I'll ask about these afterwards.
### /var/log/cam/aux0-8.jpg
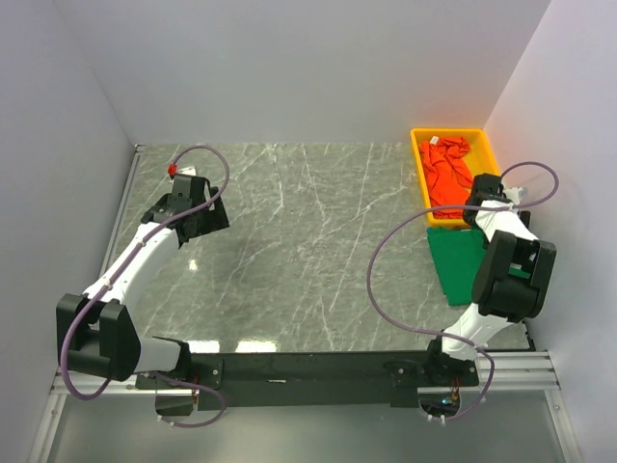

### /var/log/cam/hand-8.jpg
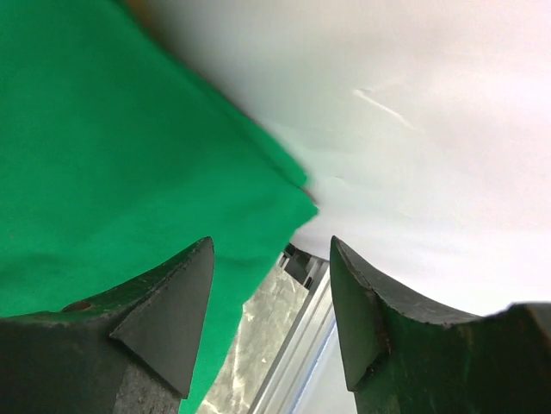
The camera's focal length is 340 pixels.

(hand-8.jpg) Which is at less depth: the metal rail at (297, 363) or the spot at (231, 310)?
The spot at (231, 310).
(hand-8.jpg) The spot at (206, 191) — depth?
18.5cm.
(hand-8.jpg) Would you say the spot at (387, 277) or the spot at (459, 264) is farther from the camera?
The spot at (459, 264).
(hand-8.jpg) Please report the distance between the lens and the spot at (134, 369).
7.3cm.
